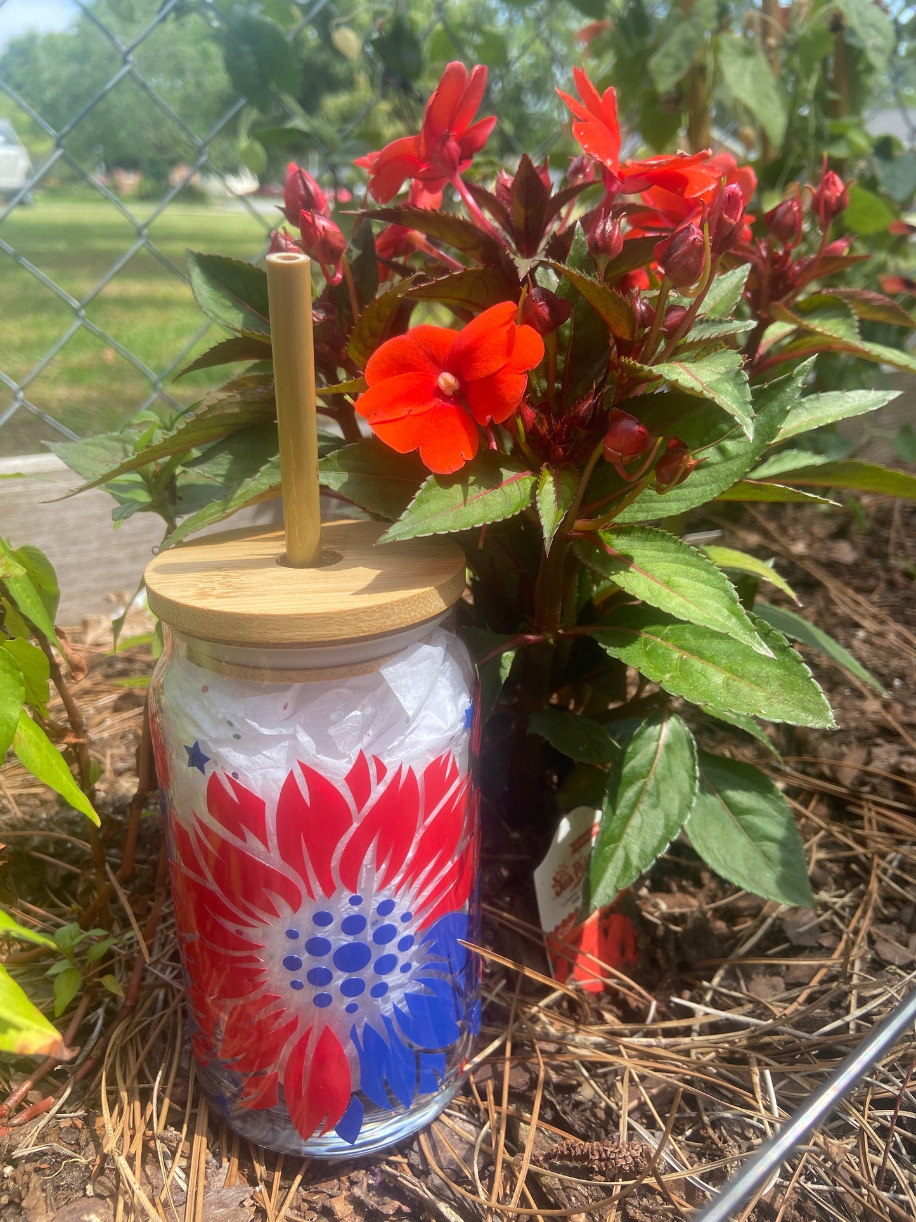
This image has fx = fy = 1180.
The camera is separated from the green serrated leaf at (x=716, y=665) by 29 centimeters.
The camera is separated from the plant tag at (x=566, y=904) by 34 centimeters.
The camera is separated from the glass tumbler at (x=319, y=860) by 26 centimeters.
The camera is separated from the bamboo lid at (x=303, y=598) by 25 centimeters.
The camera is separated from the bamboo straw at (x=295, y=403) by 26 centimeters.
